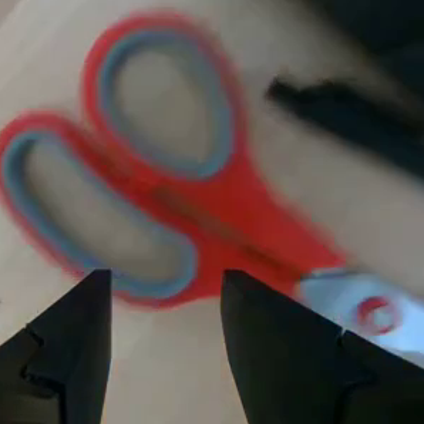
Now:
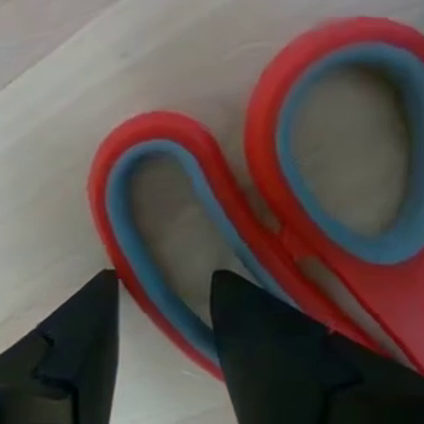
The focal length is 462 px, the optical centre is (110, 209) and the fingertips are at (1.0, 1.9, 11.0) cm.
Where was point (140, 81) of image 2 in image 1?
[11, 98]
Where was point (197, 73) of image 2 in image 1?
[47, 81]
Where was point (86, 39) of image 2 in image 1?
out of view
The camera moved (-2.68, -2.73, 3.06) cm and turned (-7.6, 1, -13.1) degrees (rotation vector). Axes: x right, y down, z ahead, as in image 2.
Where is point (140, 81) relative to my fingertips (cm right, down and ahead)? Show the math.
In image 1: (11, 98)
Lens distortion: small
Without the rotation = (11, 98) rotated by (7.6, -1, 13.1) degrees = (34, 9)
Parallax in x = 34 − 140 = -106 px
Pixels from centre = 34 − 110 = -76 px
Depth = (focal length × move right − pixels from centre × move ahead) / parallax = (462 × (-2.68) − (-76) × 3.06) / (-106) = (-1238.16 − (-232.56)) / (-106) = -1005.6 / (-106) = 9.5 cm
Right of the camera = (x − centre x) × depth / focal length = (140 − 110) × 9.5 / 462 = 0.6 cm
Down from the camera = (y − centre y) × depth / focal length = (81 − 209) × 9.5 / 462 = -2.6 cm
From the fingertips = (right, down, depth) − fingertips = (0.6, -2.6, 9.5) − (1.0, 1.9, 11.0) = (-0.4, -4.5, -1.5) cm
Between the fingers? no
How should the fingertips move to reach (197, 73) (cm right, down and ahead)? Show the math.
In image 1: (47, 81)
Lens distortion: small
Without the rotation = (47, 81) rotated by (7.6, -1, 13.1) degrees = (75, 0)
Parallax in x = 75 − 197 = -122 px
Pixels from centre = 75 − 110 = -35 px
Depth = (focal length × move right − pixels from centre × move ahead) / parallax = (462 × (-2.68) − (-35) × 3.06) / (-122) = (-1238.16 − (-107.1)) / (-122) = -1131.06 / (-122) = 9.3 cm
Right of the camera = (x − centre x) × depth / focal length = (197 − 110) × 9.3 / 462 = 1.8 cm
Down from the camera = (y − centre y) × depth / focal length = (73 − 209) × 9.3 / 462 = -2.7 cm
From the fingertips = (right, down, depth) − fingertips = (1.8, -2.7, 9.3) − (1.0, 1.9, 11.0) = (0.8, -4.6, -1.7) cm
Between the fingers? no
